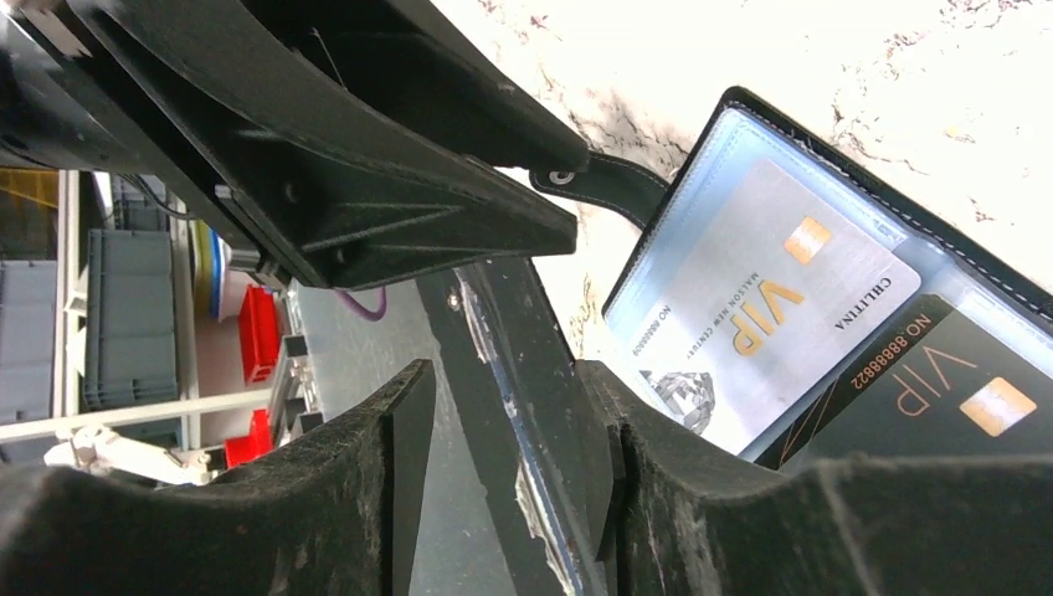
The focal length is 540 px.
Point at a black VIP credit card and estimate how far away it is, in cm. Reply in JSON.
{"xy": [938, 394], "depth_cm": 12.4}
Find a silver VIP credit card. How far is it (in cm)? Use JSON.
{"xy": [787, 284], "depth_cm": 15.3}
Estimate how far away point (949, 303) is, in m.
0.121
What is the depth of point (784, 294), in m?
0.154
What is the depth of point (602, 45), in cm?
22.4
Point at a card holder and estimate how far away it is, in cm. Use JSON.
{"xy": [772, 204], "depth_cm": 15.3}
